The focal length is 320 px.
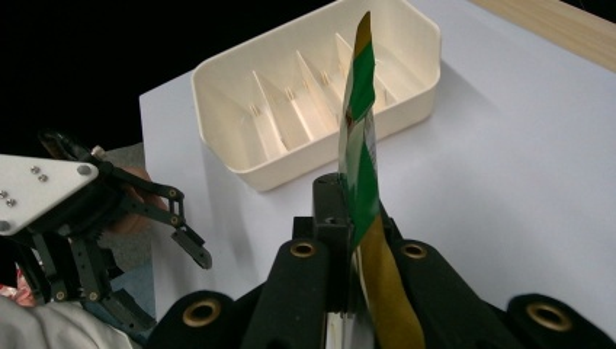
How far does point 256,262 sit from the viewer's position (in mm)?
300

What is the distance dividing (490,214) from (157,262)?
323 millimetres

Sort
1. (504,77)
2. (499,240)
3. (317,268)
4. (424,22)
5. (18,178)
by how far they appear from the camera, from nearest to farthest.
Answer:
(317,268)
(18,178)
(499,240)
(424,22)
(504,77)

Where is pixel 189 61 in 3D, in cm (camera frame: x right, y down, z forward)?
(-40.7, -38.8, 108.6)

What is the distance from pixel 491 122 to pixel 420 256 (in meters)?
0.30

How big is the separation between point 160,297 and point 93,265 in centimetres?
8.8

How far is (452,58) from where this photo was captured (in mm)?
380

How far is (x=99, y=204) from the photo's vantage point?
0.799ft

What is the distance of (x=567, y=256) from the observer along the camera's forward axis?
0.23 meters

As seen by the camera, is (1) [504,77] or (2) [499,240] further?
(1) [504,77]

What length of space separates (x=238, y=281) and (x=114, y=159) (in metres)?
1.50

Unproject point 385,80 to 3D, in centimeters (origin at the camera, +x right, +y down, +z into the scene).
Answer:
(9.5, -11.4, 38.4)

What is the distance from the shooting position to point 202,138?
0.28 meters

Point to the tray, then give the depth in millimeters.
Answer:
(313, 102), 399 millimeters

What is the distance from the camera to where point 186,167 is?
0.40 m

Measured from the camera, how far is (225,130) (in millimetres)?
356

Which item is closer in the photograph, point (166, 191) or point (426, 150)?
point (166, 191)

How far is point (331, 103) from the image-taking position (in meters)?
0.39
